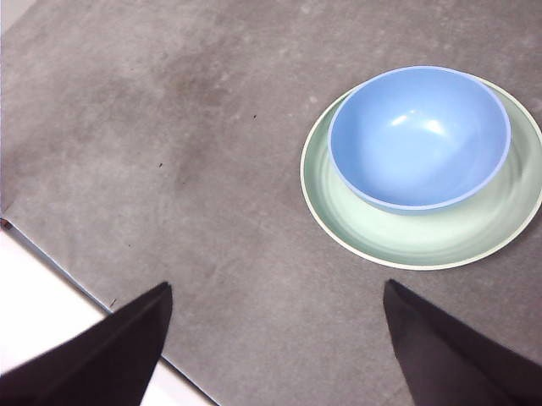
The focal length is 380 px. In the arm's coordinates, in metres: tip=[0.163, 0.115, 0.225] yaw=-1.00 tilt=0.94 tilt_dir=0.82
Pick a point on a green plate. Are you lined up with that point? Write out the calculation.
Green plate: at (456, 236)
Where the gripper would land, going straight down: (361, 370)
Offset right in the picture ≈ 0.088 m
Offset up in the picture ≈ 0.099 m
Picture right, in the arm's axes = (cos(yaw), sin(yaw)) = (cos(-1.00), sin(-1.00)) = (0.540, -0.841)
Picture up, in the arm's axes = (-sin(yaw), cos(yaw)) = (0.841, 0.540)
Move = offset right × picture right + offset up × picture up = 0.088 × (0.540, -0.841) + 0.099 × (0.841, 0.540) = (0.131, -0.021) m
New position = tip + move = (0.163, 0.115) + (0.131, -0.021) = (0.294, 0.094) m
Distance to move = √(0.131² + (-0.021)²) = 0.133 m
Lined up (within 0.02 m)? 0.133 ≥ 0.02, so no
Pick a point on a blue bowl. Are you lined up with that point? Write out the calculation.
Blue bowl: at (420, 135)
Where the gripper would land, going straight down: (361, 370)
Offset right in the picture ≈ 0.079 m
Offset up in the picture ≈ 0.206 m
Picture right, in the arm's axes = (cos(yaw), sin(yaw)) = (cos(-1.00), sin(-1.00)) = (0.540, -0.841)
Picture up, in the arm's axes = (-sin(yaw), cos(yaw)) = (0.841, 0.540)
Move = offset right × picture right + offset up × picture up = 0.079 × (0.540, -0.841) + 0.206 × (0.841, 0.540) = (0.216, 0.045) m
New position = tip + move = (0.163, 0.115) + (0.216, 0.045) = (0.379, 0.160) m
Distance to move = √(0.216² + 0.045²) = 0.221 m
Lined up (within 0.02 m)? 0.221 ≥ 0.02, so no
